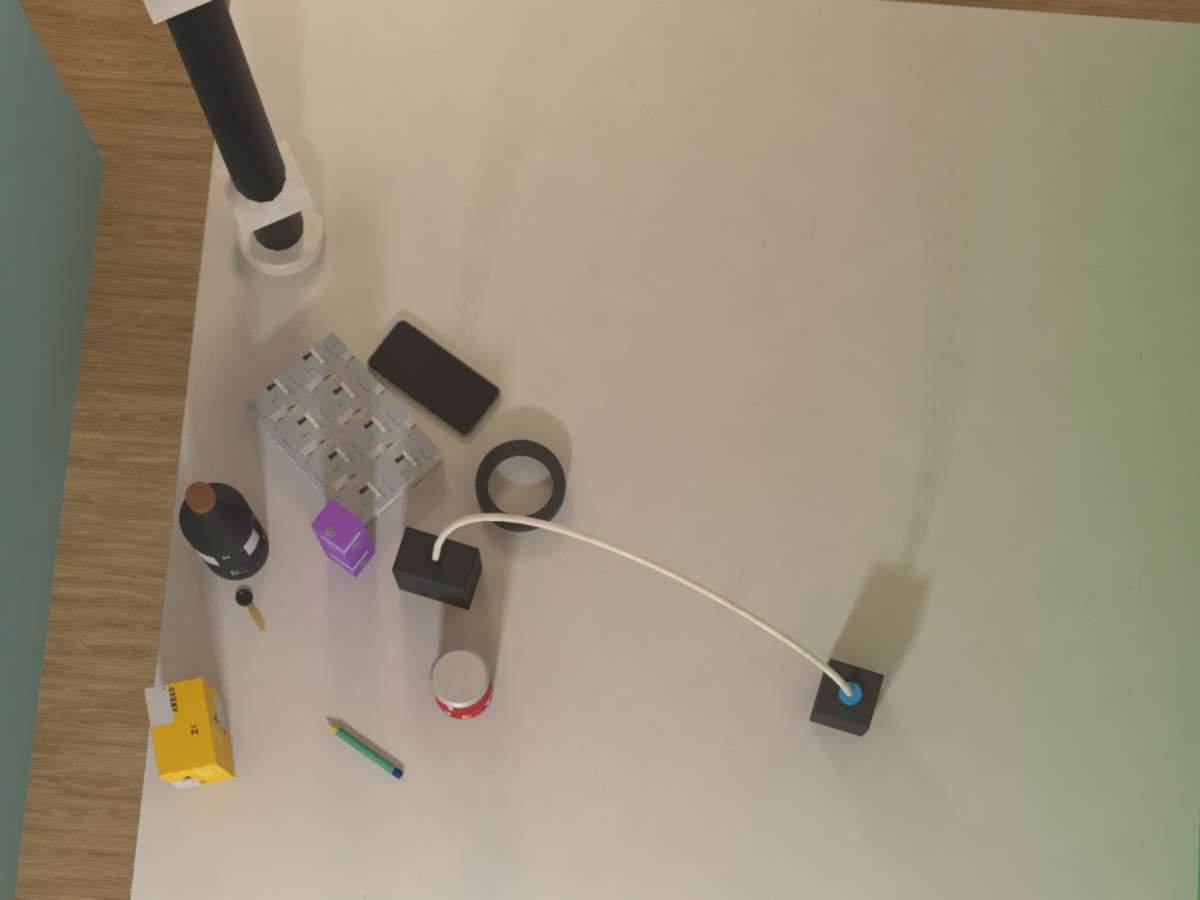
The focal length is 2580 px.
1. Find the real distance, not the image one, between the key @ (247, 602) and the phone @ (433, 378).
(A) 0.34 metres (B) 0.54 metres (C) 0.21 metres
A
2. Find the real distance, not the image one, between pixel (883, 65) and the can @ (461, 683).
(A) 1.79 metres (B) 3.50 metres (C) 0.92 metres
C
3. Find the real distance, not the image one, between pixel (104, 239) and the book @ (345, 431).
(A) 0.59 metres (B) 4.13 metres (C) 1.13 metres (D) 2.16 metres
C
